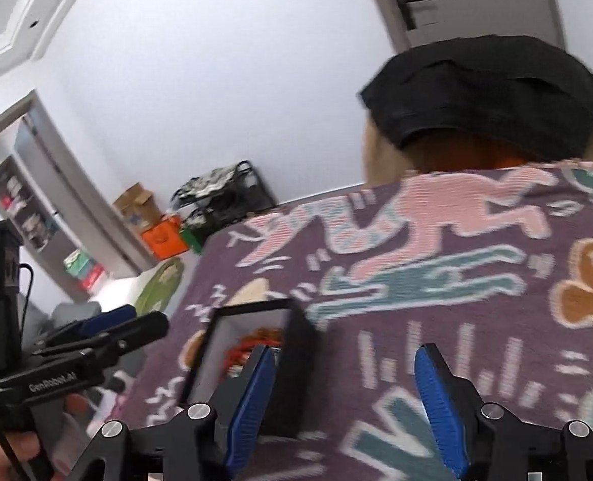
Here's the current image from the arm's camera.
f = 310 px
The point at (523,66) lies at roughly 38.7 centimeters from the camera.
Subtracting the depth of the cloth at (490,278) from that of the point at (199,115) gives 152.8 centimeters.
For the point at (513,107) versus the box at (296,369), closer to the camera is the box at (296,369).
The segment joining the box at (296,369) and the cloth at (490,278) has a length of 20.2 centimeters.
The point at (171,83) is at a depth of 165.9 centimeters.
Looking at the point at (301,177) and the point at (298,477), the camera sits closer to the point at (298,477).
